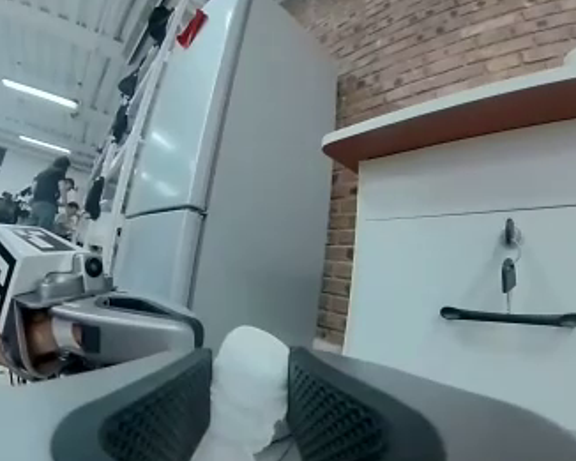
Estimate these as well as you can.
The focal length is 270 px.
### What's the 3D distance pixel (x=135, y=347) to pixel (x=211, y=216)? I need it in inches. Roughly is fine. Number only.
18

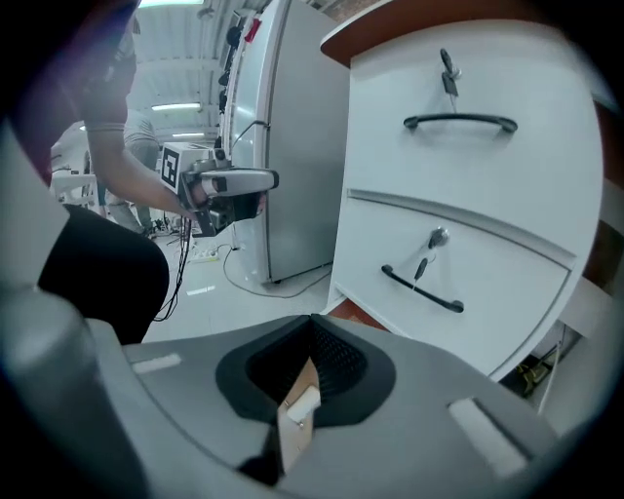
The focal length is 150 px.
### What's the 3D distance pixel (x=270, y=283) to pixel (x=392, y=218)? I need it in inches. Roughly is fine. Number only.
28

